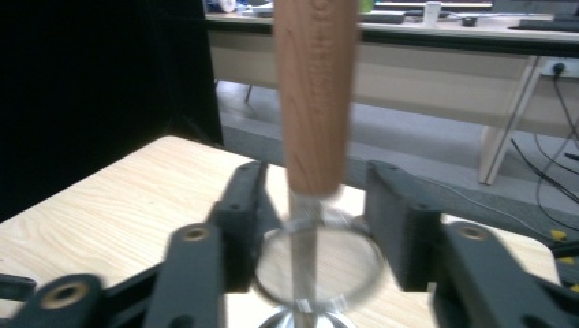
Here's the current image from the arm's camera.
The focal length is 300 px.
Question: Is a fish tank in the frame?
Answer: No.

Question: Is a wooden handle in the frame?
Answer: Yes.

Question: For this photo, is the point at (505, 12) or the point at (29, 151) closer to the camera?
Answer: point at (29, 151)

